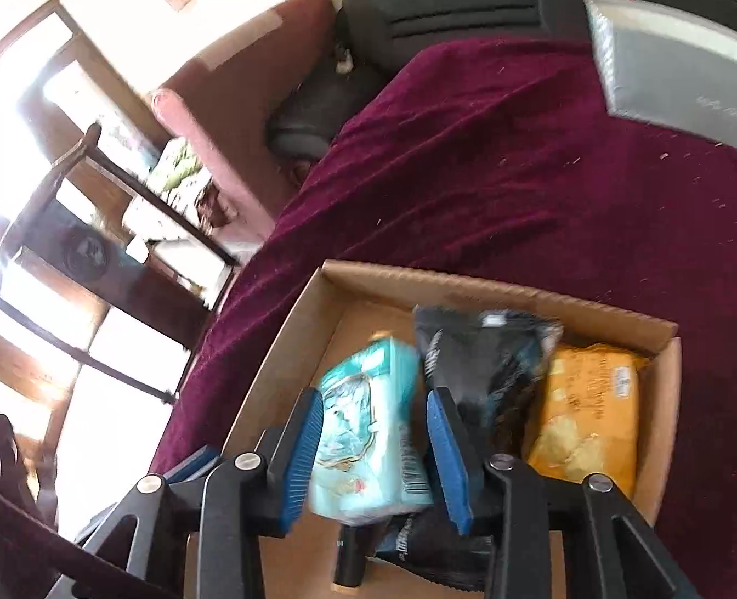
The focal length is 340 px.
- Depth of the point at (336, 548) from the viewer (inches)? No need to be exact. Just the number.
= 6
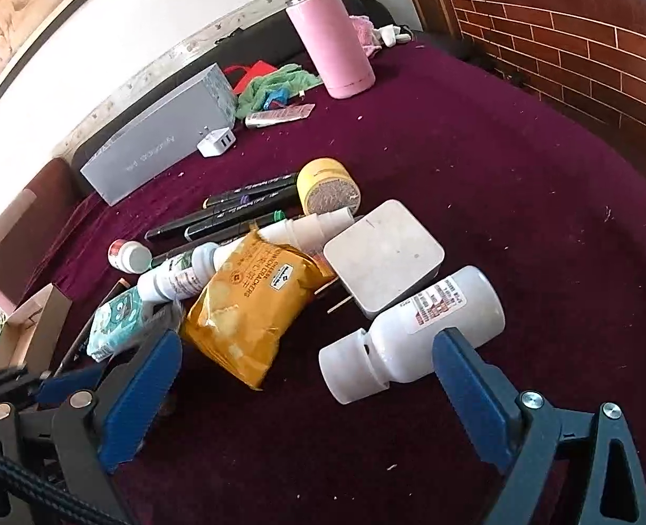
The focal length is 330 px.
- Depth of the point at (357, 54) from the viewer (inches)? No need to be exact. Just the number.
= 13
